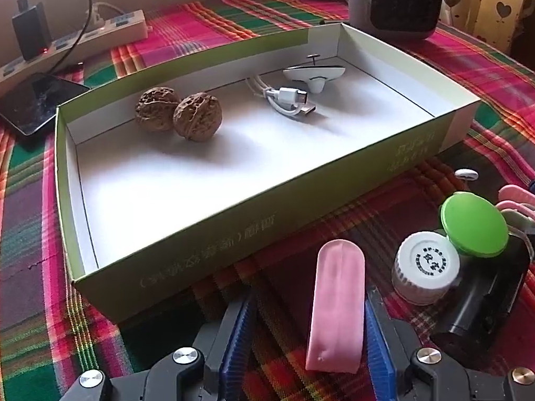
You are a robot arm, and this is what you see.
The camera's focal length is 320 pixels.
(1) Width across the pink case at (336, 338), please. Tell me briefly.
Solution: It measures about 0.018 m.
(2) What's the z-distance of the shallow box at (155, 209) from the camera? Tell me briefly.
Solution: Looks like 0.153 m.
